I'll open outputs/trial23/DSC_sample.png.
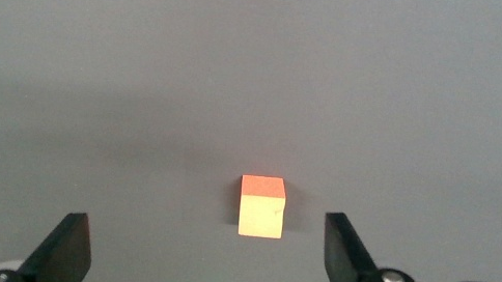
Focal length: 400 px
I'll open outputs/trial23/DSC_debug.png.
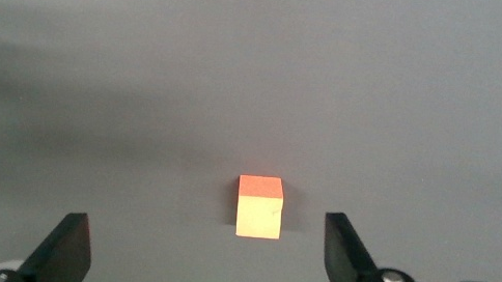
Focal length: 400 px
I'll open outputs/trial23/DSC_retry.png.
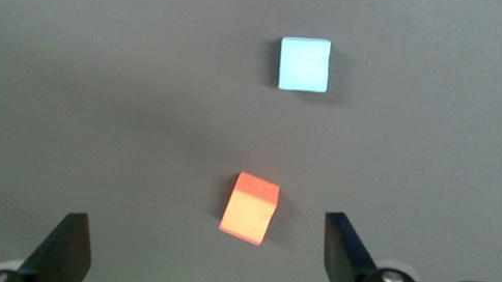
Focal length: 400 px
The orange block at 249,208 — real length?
Around 0.088 m
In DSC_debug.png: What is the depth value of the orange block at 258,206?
Around 0.544 m
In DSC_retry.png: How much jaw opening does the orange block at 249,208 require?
Around 0.062 m
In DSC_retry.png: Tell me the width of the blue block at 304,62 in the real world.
Around 0.061 m
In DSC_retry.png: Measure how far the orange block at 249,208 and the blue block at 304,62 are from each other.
Around 0.210 m
